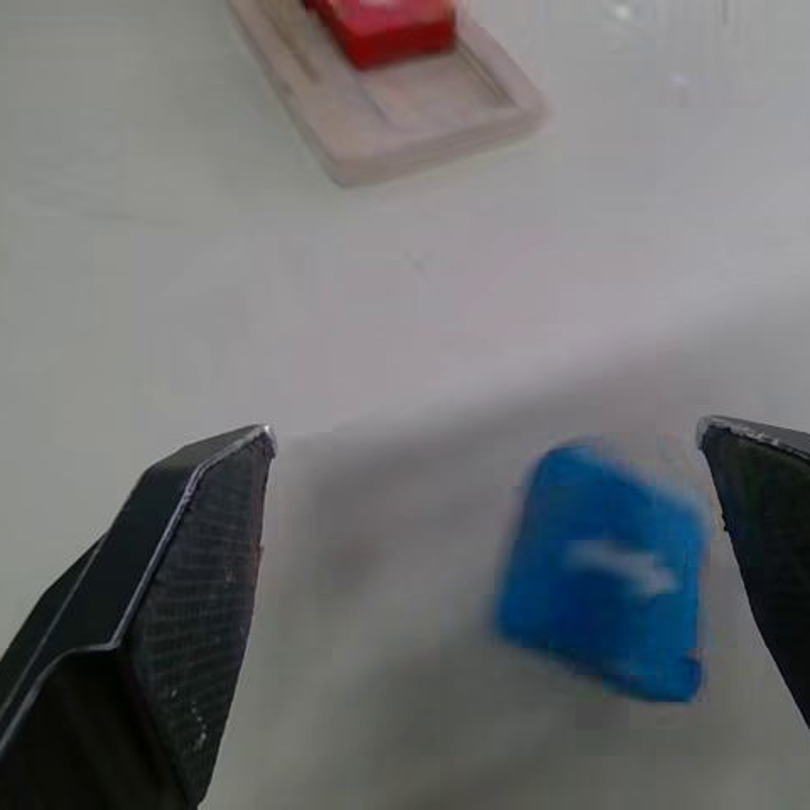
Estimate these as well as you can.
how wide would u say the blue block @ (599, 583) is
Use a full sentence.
To grasp the blue block @ (599, 583), the gripper must open about 2.9 cm.
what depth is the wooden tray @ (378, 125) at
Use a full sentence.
Relative to the camera, the wooden tray @ (378, 125) sits at a depth of 16.4 cm.
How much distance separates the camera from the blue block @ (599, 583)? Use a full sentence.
The distance between the lens and the blue block @ (599, 583) is 10.0 cm.
